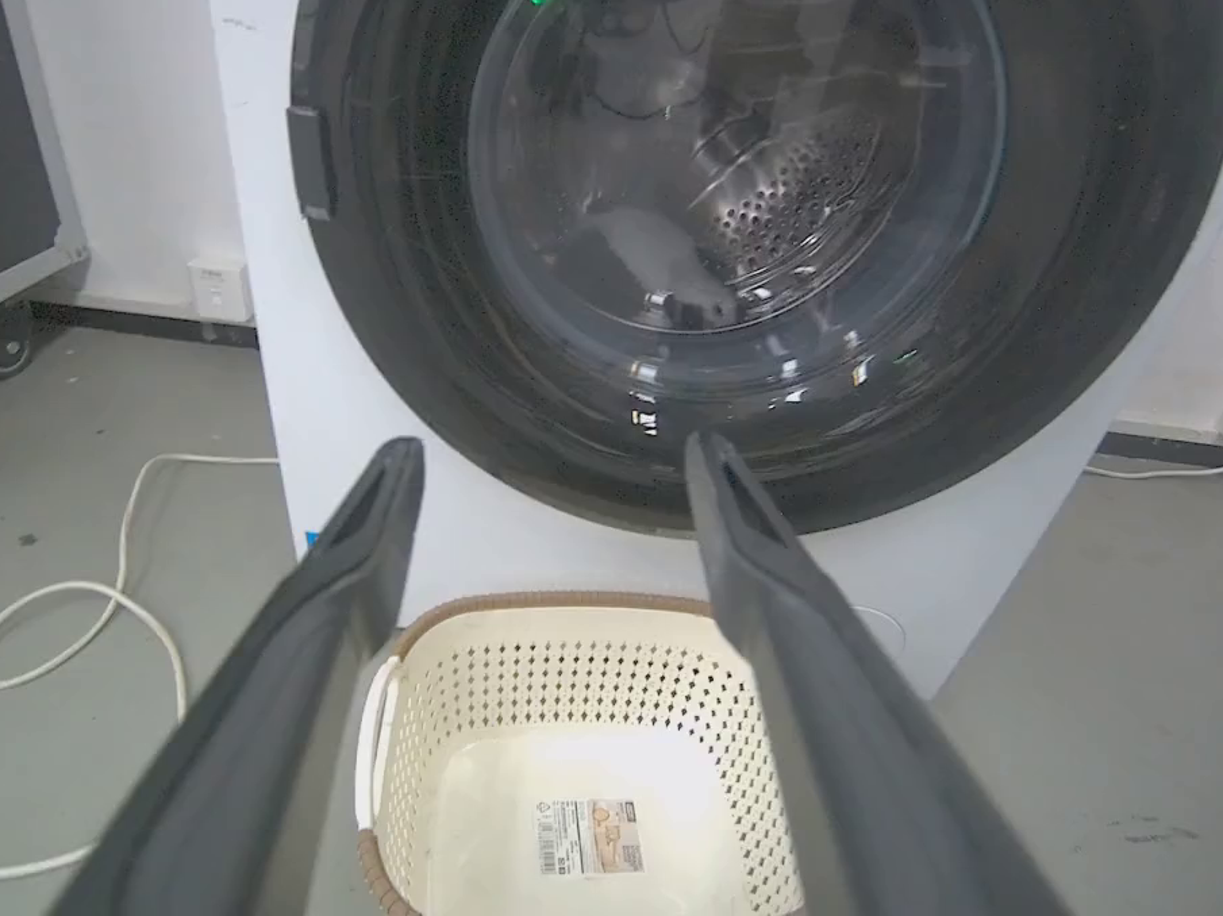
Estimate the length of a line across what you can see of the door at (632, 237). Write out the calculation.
Real span ≈ 48.5 cm
Edges: (315, 237), (1192, 237)
Span in pixels = 1192 - 315 = 877 px
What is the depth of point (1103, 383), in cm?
42.9
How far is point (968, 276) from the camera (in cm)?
38.3
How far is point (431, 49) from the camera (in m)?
0.364
